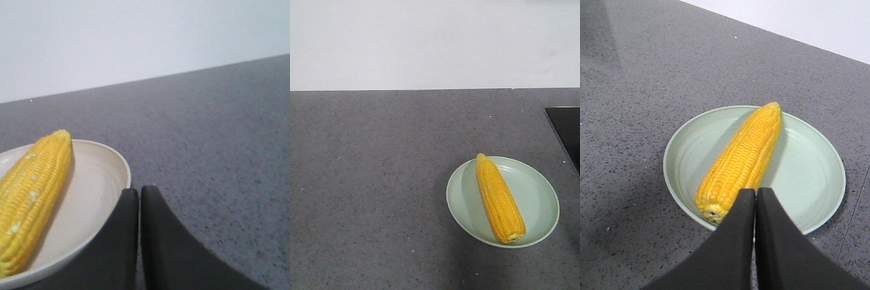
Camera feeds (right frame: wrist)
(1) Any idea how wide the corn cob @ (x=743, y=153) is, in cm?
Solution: I'd say 4.8 cm.
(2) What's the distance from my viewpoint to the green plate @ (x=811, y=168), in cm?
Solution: Somewhere near 32.7 cm.
